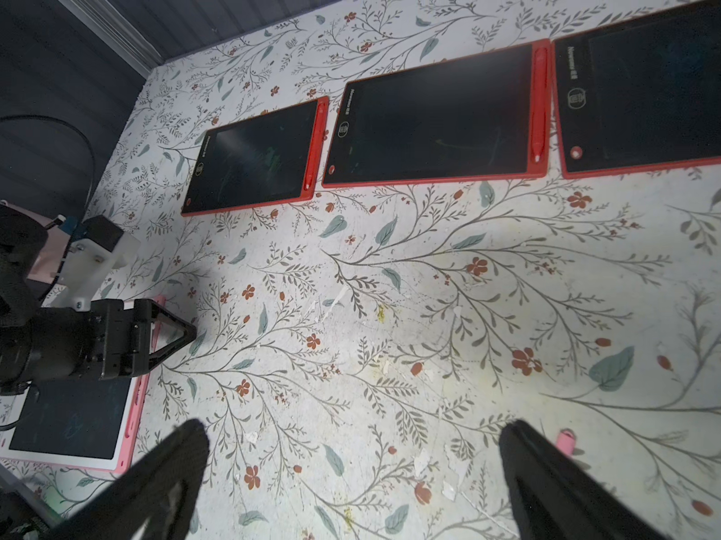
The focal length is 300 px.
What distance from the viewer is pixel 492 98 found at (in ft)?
0.947

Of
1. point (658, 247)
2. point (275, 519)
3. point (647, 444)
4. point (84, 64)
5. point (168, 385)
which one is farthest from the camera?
point (84, 64)

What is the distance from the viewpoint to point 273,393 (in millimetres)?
290

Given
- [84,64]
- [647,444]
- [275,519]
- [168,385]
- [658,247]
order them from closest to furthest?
[647,444] → [658,247] → [275,519] → [168,385] → [84,64]

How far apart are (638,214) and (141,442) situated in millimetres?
507

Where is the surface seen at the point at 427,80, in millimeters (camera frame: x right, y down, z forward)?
(73, -193, 327)

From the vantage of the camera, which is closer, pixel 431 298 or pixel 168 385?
pixel 431 298

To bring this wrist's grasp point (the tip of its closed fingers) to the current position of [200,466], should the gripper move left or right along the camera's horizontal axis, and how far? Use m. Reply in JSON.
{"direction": "left", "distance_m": 0.048}

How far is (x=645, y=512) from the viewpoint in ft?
0.578

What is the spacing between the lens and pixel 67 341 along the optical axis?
245 millimetres

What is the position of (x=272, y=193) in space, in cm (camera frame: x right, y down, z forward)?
(-10.8, -8.8, 36.9)

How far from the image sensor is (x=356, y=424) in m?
0.253

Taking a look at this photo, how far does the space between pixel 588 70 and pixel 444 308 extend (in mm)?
230

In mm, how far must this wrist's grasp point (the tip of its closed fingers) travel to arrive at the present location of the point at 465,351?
164

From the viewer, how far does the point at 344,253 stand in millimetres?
308

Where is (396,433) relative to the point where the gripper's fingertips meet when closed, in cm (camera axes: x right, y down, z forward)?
(2.8, 7.0, 14.3)

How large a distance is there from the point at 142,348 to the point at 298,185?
218 mm

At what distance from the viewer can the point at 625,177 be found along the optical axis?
229 mm

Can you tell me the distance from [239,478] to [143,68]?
31.08 inches

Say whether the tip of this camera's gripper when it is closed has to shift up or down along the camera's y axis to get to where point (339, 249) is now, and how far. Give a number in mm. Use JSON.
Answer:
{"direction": "up", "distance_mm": 69}

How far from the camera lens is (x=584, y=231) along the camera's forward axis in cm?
23.0

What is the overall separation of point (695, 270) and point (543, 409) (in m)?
0.129

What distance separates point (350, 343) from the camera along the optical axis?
276 millimetres

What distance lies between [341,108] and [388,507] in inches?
14.87

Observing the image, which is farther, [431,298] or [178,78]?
[178,78]

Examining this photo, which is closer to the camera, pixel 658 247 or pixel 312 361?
pixel 658 247

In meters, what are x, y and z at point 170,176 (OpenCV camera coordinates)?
(-0.303, -0.140, 0.478)
